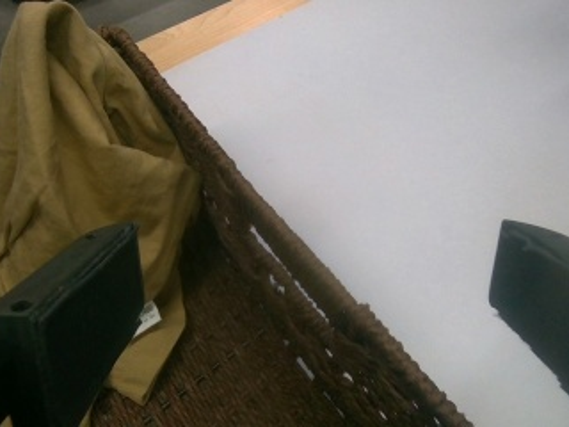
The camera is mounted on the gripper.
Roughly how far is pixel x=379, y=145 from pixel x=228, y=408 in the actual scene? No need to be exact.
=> 25 centimeters
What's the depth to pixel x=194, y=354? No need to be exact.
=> 25 centimeters
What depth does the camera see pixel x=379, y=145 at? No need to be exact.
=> 35 centimeters
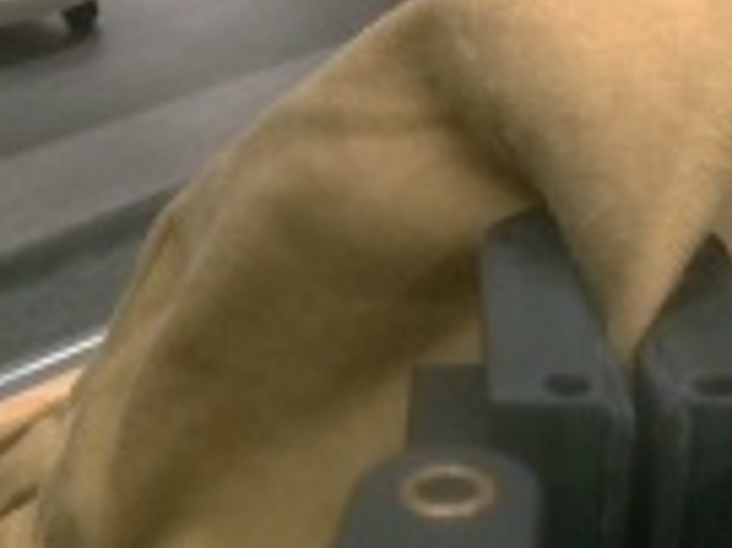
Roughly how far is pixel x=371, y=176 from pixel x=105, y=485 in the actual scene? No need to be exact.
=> 5 centimeters
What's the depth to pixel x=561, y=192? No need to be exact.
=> 10 centimeters
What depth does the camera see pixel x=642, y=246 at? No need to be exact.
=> 9 centimeters
